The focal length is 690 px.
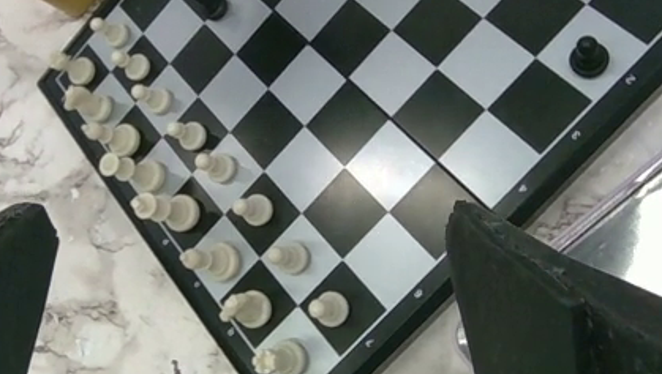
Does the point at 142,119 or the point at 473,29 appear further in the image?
the point at 142,119

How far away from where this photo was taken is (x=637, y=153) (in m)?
0.30

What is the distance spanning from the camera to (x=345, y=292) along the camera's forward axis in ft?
1.08

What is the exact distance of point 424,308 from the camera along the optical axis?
12.37 inches

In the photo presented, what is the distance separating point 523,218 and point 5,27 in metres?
0.39

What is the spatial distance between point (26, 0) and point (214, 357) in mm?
299

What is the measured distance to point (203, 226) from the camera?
36.5cm

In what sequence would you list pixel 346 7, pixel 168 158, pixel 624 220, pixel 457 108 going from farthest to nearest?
pixel 168 158, pixel 346 7, pixel 457 108, pixel 624 220

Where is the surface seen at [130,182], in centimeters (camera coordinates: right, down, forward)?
(-11.6, -0.3, 38.9)

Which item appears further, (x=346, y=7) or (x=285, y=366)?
(x=346, y=7)

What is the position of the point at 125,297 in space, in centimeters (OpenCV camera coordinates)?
(-12.0, 6.4, 39.7)

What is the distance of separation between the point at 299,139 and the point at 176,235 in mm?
87

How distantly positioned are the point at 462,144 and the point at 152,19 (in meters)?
0.21

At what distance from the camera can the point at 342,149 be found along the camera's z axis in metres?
0.34

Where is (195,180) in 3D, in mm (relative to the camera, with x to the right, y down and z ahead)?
(-75, -4, 372)

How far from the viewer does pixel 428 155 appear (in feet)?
1.06

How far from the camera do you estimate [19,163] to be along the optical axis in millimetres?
451

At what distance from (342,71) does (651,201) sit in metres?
0.15

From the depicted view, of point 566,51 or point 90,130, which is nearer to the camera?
point 566,51

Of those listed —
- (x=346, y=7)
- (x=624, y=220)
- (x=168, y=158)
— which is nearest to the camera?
(x=624, y=220)

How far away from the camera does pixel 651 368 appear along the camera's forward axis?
0.07m

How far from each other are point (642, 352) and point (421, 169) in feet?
0.83

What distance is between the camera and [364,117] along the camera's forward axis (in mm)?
339
